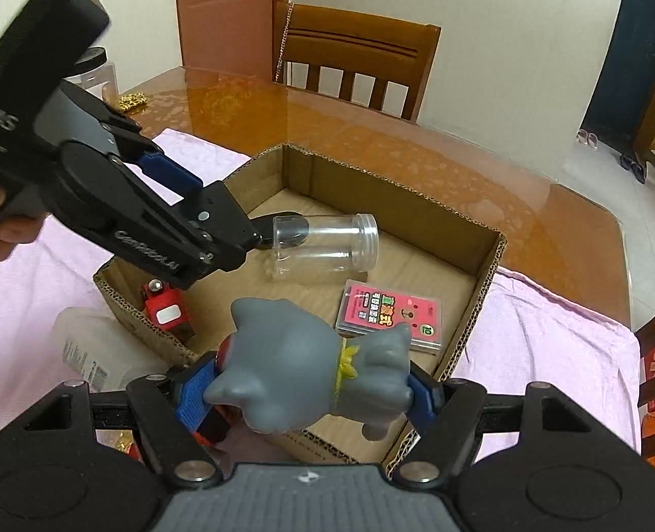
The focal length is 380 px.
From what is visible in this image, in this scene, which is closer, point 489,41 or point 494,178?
point 494,178

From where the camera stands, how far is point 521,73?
61.65 inches

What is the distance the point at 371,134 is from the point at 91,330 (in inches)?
18.63

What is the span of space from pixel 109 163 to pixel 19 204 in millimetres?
49

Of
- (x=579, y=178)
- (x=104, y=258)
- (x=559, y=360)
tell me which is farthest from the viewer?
(x=579, y=178)

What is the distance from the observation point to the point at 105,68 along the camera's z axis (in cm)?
47.1

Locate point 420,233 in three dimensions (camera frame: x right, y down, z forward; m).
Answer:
(0.093, -0.033, 0.371)

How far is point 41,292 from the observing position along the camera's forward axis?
1.043ft

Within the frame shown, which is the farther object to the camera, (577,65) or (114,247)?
(577,65)

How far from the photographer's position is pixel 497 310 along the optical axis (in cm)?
34.8

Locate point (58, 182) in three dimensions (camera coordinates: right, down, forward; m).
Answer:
(-0.101, -0.033, 0.115)

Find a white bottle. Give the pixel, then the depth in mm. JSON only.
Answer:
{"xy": [96, 350], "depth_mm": 224}

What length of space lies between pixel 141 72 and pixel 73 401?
1.605m

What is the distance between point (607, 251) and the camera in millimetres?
433

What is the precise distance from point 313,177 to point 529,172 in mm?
373

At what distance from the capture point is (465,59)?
1674mm

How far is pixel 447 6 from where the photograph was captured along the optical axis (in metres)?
1.508

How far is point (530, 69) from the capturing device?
60.03 inches
